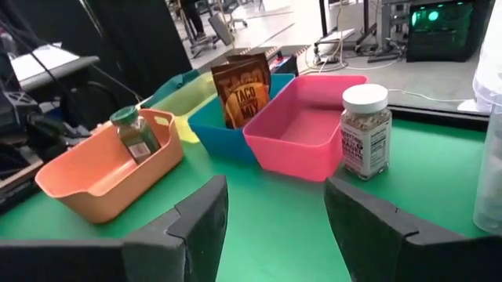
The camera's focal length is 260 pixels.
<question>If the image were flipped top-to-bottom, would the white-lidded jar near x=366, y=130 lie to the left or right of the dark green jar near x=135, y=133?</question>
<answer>Right.</answer>
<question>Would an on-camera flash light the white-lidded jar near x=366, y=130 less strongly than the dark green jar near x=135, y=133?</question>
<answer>No.</answer>
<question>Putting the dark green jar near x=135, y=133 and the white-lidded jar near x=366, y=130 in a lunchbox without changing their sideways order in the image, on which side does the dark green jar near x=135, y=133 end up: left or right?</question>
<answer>Left.</answer>
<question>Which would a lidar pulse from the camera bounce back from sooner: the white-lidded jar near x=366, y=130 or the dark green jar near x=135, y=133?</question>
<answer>The white-lidded jar.</answer>
